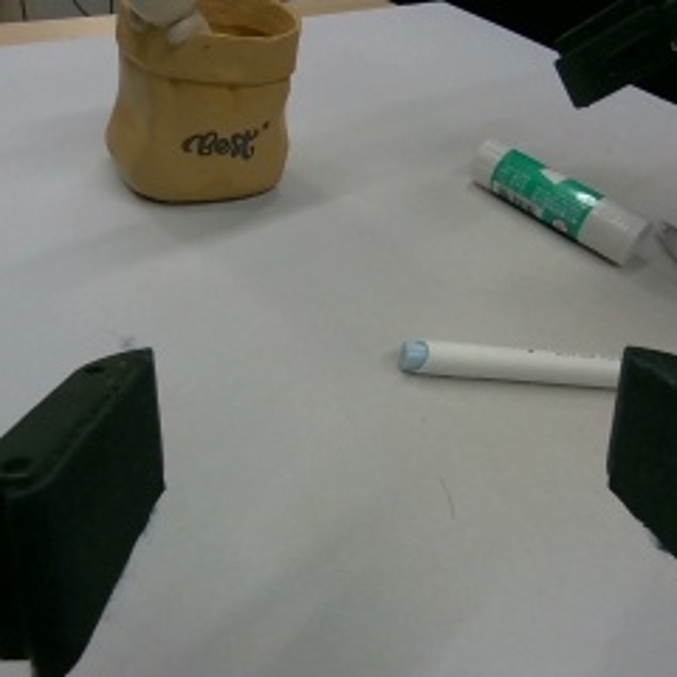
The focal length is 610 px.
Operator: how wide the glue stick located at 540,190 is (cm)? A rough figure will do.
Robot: about 2 centimetres
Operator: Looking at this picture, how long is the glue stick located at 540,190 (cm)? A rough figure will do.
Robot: about 9 centimetres
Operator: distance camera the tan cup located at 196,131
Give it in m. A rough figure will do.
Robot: about 0.26 metres
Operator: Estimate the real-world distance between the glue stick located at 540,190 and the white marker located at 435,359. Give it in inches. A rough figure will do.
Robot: about 6 inches
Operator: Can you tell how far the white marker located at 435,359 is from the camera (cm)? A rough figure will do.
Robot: about 22 centimetres
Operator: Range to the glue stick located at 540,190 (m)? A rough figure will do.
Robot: about 0.31 metres
